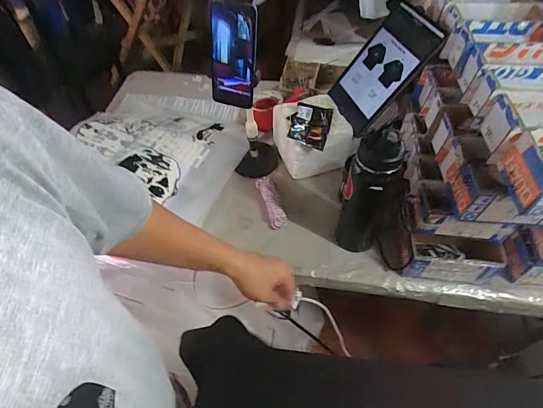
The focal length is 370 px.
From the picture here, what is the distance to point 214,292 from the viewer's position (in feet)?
3.22

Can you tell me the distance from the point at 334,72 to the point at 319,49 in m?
0.24

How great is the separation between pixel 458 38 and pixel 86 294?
682 mm

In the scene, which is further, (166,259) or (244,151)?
(244,151)

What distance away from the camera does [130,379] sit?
0.30m

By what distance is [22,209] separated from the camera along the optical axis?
21.6 centimetres

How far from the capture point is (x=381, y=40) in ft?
2.55

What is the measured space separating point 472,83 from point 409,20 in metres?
0.26

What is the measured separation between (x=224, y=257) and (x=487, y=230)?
1.462 feet

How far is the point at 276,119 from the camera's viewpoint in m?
0.83

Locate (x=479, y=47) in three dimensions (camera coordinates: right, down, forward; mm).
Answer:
(342, -257, 609)

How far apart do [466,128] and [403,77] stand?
0.17 m

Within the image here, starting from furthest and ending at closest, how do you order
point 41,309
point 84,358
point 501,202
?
1. point 501,202
2. point 84,358
3. point 41,309

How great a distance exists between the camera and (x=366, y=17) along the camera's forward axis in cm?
143.4

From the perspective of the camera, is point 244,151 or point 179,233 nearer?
point 179,233

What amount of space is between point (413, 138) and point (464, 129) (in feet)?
0.33

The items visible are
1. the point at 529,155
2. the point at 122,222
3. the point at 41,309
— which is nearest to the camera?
the point at 41,309

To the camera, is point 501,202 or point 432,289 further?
point 432,289

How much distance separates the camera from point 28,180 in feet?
0.74

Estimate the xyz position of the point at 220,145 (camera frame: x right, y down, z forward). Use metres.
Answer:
(-0.122, -0.139, 0.880)

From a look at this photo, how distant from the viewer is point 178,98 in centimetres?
105.5

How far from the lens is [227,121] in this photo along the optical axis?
97.3 cm

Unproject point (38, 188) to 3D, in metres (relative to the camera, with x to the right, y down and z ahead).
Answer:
(-0.147, -0.010, 0.233)
